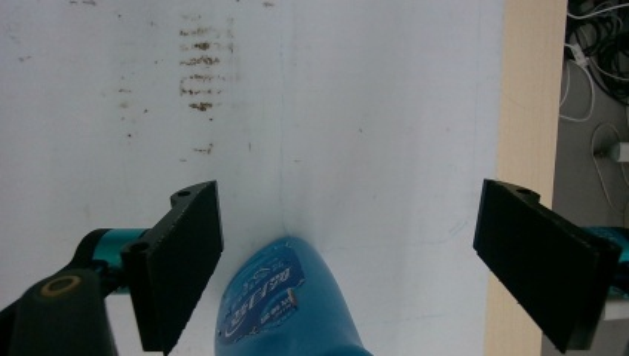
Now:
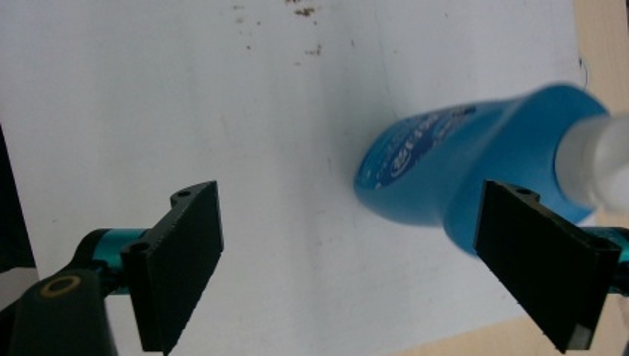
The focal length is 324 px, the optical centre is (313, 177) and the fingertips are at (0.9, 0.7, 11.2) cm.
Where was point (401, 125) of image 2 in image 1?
[279, 248]
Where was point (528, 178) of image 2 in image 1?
out of view
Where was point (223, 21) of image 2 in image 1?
[103, 103]
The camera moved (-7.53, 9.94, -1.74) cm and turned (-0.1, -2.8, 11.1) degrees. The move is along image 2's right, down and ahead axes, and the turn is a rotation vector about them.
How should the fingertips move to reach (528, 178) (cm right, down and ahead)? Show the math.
Same point in image 1: out of view, so can't triangulate
Depth by eye ≈ 12.9 cm
Right of the camera = (x − centre x) × depth / focal length = (528 − 313) × 12.9 / 324 = 8.6 cm
Down from the camera = (y − centre y) × depth / focal length = (178 − 177) × 12.9 / 324 = 0.0 cm
Offset = (right, down, depth) − fingertips = (8.6, 0.0, 12.9) − (0.9, 0.7, 11.2) = (7.7, -0.7, 1.7) cm
Between the fingers? no
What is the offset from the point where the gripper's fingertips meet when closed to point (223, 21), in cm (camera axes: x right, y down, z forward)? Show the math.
Same point in image 1: (103, 103)
Lens distortion: small
Corrected for the turn = (103, 103) rotated by (0.1, 2.8, -11.1) degrees = (115, 144)
Parallax in y = 144 − 21 = 123 px
Pixels from centre = 144 − 177 = -33 px
Depth = (focal length × move down − pixels from centre × move ahead) / parallax = (324 × 9.94 − (-33) × (-1.74)) / 123 = (3220.56 − 57.42) / 123 = 3163.14 / 123 = 25.7 cm
Right of the camera ≈ -7.3 cm
Down from the camera ≈ -12.5 cm
Offset = (right, down, depth) − fingertips = (-7.3, -12.5, 25.7) − (0.9, 0.7, 11.2) = (-8.2, -13.2, 14.5) cm
Between the fingers? no
